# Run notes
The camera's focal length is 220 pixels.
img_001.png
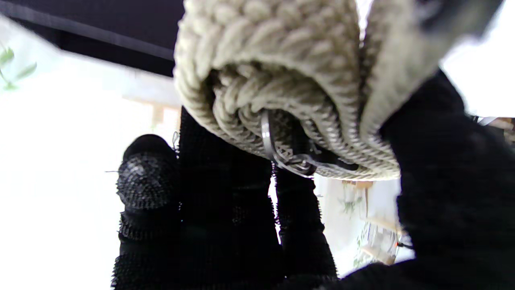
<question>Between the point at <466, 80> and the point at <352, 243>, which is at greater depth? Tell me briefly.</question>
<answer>The point at <352, 243>, it's more distant.</answer>
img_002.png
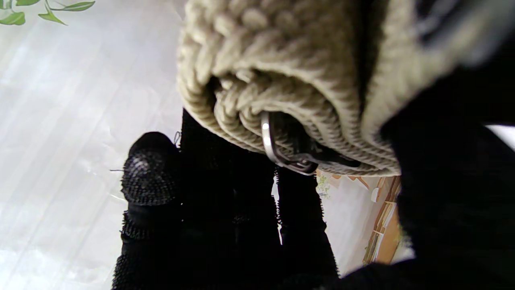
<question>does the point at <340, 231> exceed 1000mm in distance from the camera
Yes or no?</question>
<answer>no</answer>
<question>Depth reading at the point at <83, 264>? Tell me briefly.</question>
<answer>Roughly 347mm from the viewpoint.</answer>
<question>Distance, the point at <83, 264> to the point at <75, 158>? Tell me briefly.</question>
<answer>They're about 172mm apart.</answer>
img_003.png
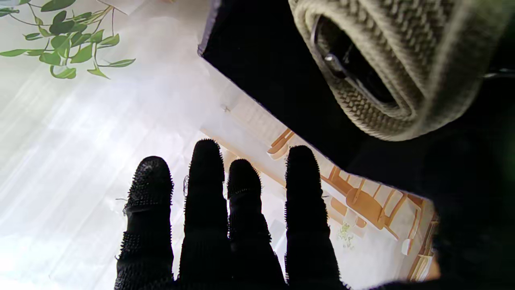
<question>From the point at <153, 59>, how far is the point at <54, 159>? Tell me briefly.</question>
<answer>Around 221mm, point to point.</answer>
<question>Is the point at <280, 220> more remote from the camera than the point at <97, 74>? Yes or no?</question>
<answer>yes</answer>
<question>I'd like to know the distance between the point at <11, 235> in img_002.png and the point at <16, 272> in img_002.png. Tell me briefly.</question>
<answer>~59mm</answer>
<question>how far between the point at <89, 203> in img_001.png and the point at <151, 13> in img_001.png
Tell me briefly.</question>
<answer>Straight line: 484mm.</answer>
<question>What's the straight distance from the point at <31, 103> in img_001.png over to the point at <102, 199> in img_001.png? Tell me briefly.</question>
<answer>Roughly 231mm in a straight line.</answer>
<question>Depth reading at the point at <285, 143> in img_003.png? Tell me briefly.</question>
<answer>Around 461mm.</answer>
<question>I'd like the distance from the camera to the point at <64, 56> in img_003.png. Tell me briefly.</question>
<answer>Its depth is about 339mm.</answer>
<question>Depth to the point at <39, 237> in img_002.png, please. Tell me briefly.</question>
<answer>The point at <39, 237> in img_002.png sits about 320mm away.</answer>
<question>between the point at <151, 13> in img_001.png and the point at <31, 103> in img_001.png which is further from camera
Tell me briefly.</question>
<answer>I think the point at <31, 103> in img_001.png.</answer>
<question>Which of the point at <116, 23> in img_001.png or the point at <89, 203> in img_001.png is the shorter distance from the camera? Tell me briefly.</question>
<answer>The point at <116, 23> in img_001.png sits closer.</answer>
